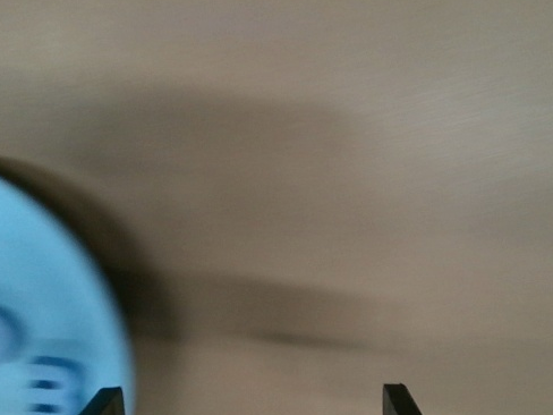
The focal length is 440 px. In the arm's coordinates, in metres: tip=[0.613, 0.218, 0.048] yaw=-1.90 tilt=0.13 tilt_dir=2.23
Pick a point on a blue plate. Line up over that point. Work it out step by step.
Blue plate: at (23, 337)
Going straight down, the gripper lands at: (267, 332)
Error right in the picture ≈ -0.115 m
Error up in the picture ≈ 0.001 m
Picture right, in the arm's axes = (cos(yaw), sin(yaw)) = (cos(-1.90), sin(-1.90)) = (-0.323, -0.946)
Picture up, in the arm's axes = (-sin(yaw), cos(yaw)) = (0.946, -0.323)
Move = error right × picture right + error up × picture up = -0.115 × (-0.323, -0.946) + 0.001 × (0.946, -0.323) = (0.038, 0.108) m
New position = tip + move = (0.613, 0.218) + (0.038, 0.108) = (0.651, 0.326) m
Distance to move = √(0.038² + 0.108²) = 0.114 m
Lined up before the move (within 0.02 m)? 0.114 ≥ 0.02, so no
